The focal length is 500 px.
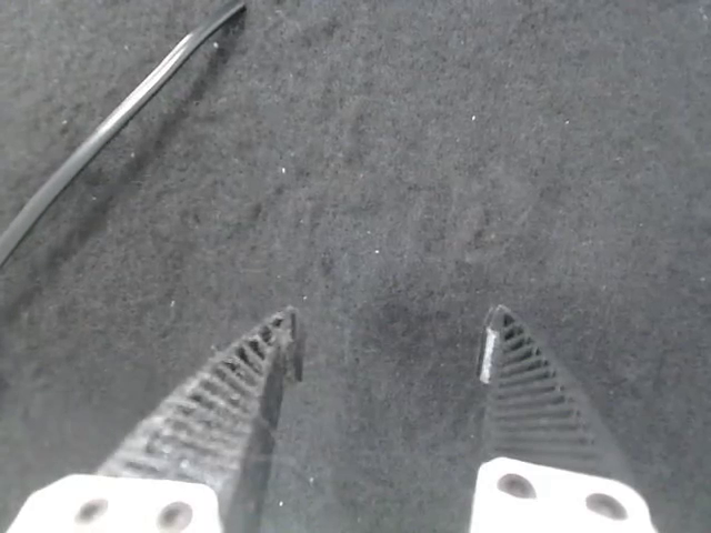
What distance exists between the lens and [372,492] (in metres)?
0.144

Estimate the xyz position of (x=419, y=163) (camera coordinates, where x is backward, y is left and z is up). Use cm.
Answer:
(-14.9, -2.1, 2.8)

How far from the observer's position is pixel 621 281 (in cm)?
14.0

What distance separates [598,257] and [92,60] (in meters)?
0.166

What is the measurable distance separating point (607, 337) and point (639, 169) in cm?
4.8

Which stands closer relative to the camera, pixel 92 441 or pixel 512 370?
pixel 512 370

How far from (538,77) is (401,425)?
0.354 ft

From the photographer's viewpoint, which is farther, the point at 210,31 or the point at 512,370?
the point at 210,31

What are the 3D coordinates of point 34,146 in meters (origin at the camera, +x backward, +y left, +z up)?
(-0.164, 0.102, 0.036)

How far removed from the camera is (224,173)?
15.6 centimetres

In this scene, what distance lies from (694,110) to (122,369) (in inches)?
7.20

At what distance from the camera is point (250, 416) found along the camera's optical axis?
9.2 centimetres

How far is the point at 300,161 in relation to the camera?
0.153m

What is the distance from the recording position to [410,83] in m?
0.151

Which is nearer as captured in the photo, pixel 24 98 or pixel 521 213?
pixel 521 213

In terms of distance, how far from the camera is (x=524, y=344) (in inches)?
4.33

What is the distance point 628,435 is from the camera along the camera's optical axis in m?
0.136

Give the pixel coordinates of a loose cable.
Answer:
(112, 123)
